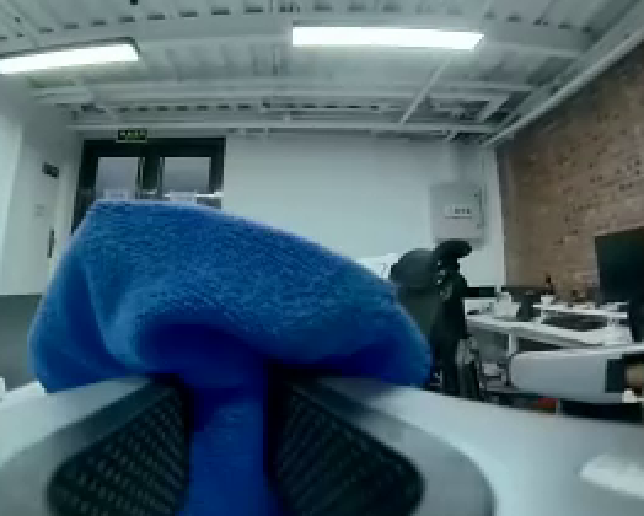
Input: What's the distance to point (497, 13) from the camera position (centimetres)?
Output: approx. 237.9 centimetres
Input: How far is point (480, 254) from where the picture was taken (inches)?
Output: approx. 165.9 inches
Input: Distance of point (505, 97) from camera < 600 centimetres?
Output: yep
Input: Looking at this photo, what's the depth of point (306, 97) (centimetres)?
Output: approx. 353.7 centimetres
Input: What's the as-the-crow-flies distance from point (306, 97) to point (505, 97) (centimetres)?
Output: approx. 193.5 centimetres
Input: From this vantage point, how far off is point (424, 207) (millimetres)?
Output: approx. 4217 millimetres
